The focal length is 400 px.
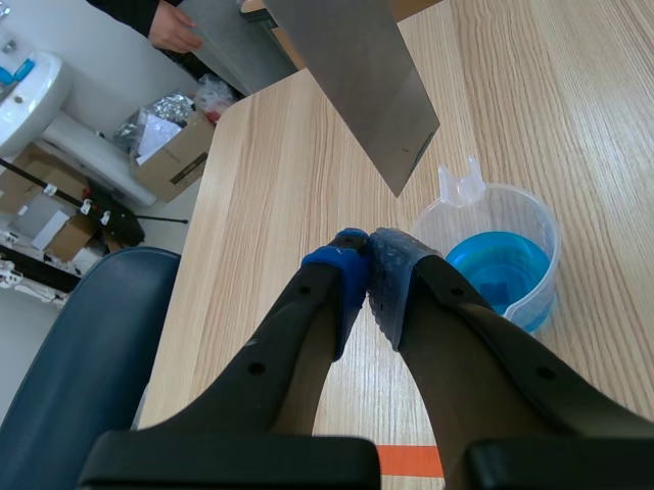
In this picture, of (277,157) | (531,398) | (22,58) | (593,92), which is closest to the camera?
(531,398)

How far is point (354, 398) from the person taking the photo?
33.5 cm

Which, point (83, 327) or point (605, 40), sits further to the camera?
point (83, 327)

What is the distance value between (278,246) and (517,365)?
1.348 feet

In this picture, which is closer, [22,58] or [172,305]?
[172,305]

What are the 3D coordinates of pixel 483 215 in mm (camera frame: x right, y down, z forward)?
(108, -26, 283)

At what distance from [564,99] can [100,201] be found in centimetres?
203.1

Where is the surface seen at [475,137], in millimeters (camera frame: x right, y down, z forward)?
(143, -114, 395)

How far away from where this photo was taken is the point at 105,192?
2.21 metres

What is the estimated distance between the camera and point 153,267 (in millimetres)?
540

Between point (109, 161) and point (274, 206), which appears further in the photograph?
point (109, 161)

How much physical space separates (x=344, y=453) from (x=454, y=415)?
50 millimetres

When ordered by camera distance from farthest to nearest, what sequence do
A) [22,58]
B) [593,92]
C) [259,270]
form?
[22,58] → [259,270] → [593,92]

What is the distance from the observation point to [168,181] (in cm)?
209.6

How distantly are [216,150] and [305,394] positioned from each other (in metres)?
0.62

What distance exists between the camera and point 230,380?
0.216 ft

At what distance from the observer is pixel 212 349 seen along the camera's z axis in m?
0.44

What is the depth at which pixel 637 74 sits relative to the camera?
34.0 cm

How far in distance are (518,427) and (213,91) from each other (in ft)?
7.35

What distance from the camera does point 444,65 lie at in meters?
0.47

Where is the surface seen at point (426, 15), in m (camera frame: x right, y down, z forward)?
(0.127, -0.312, 0.525)

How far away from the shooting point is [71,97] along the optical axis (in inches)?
77.42

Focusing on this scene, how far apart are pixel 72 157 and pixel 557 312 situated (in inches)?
95.02
